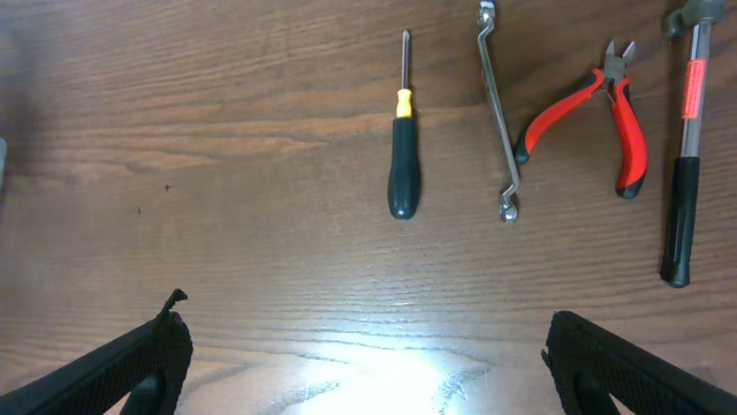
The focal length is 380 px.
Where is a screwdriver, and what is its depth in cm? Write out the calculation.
Position in the image: (405, 161)
Edges: (404, 32), (404, 219)
Span in the image = 219 − 32 = 187 px
Actual span ≈ 15.0 cm
Depth = focal length × actual span / span in the image = 380 × 15.0 / 187 = 30.5 cm
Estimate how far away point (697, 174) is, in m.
0.229
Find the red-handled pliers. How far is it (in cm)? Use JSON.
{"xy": [610, 80], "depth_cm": 25.2}
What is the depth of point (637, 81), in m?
0.255
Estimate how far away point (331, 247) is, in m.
0.304
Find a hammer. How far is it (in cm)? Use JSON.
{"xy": [684, 190], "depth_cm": 23.0}
